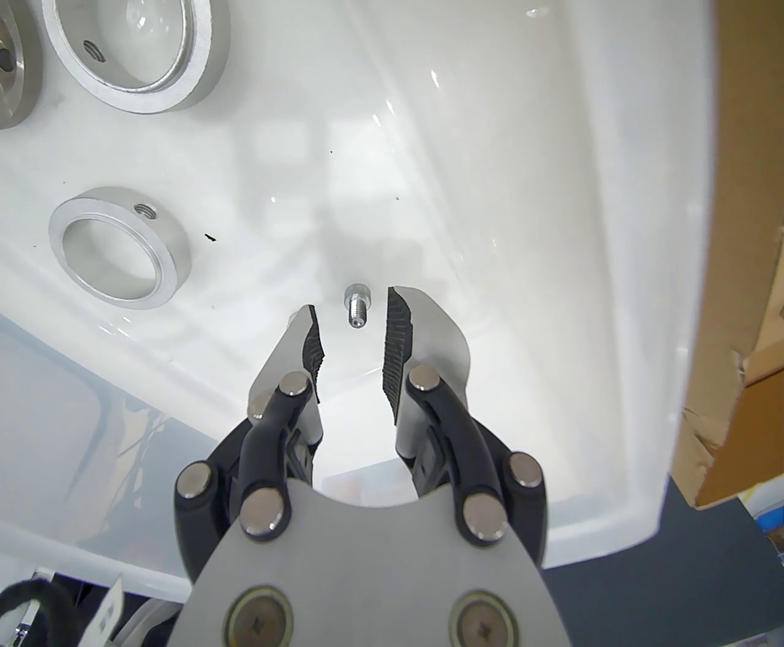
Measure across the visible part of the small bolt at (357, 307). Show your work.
Real size ≈ 2.1 cm
Edge pixels: (357, 283), (357, 328)
Size in pixels = 328 − 283 = 45 px
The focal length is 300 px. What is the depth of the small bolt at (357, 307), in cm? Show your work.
Depth = focal length × real size / size in pixels = 300 × 2.1 / 45 = 14.0 cm
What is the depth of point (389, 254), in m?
0.129
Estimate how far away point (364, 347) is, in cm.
16.5
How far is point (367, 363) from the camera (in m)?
0.172
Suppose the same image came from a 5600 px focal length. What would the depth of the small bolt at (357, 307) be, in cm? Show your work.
Depth = focal length × real size / size in pixels = 5600 × 2.1 / 45 = 261.3 cm
